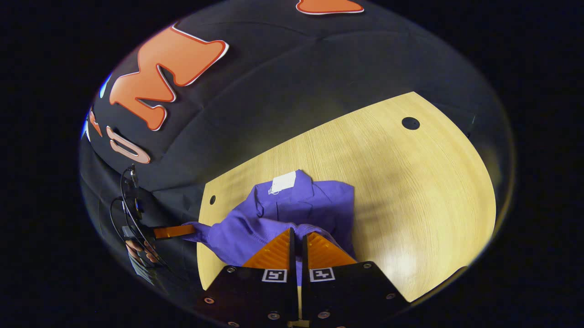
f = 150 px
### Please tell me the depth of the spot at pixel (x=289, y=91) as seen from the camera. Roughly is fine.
Around 31 centimeters.

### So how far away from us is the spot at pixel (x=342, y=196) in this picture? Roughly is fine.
Roughly 30 centimeters from the viewpoint.

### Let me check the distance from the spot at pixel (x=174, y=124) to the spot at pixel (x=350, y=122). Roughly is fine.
Straight line: 53 centimeters.

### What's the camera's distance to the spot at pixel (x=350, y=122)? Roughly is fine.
Looks like 41 centimeters.

